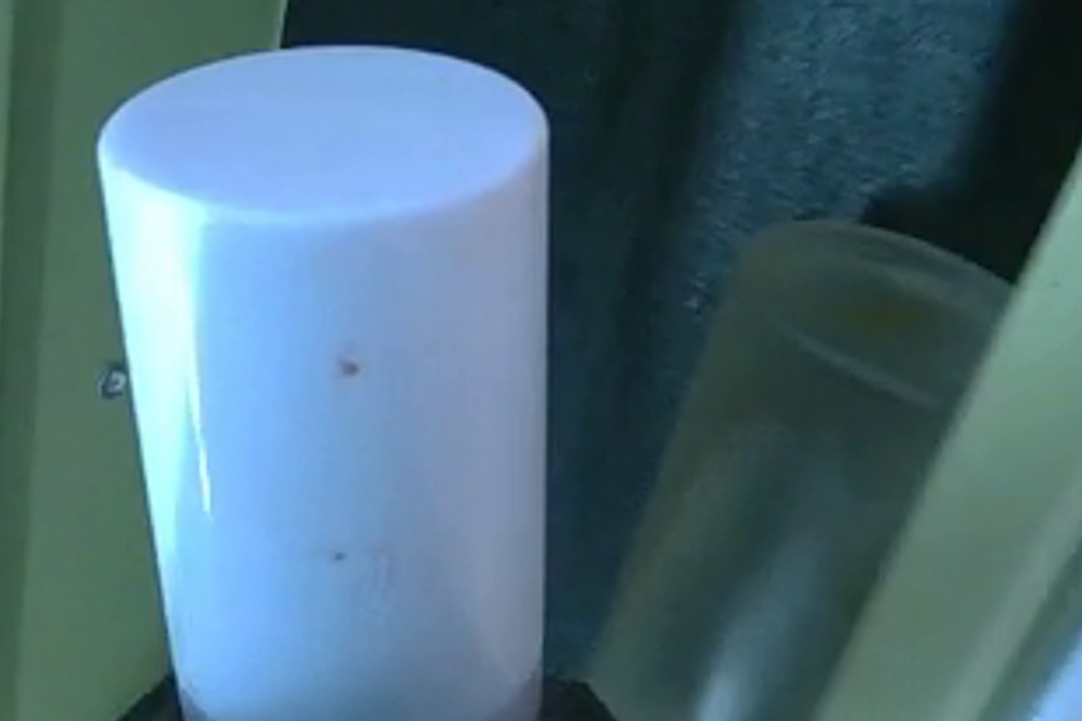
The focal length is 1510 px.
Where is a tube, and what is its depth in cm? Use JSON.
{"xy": [320, 173], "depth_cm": 9.7}
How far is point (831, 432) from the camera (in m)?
0.156
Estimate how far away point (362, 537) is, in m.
0.106
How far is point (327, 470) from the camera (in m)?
0.103
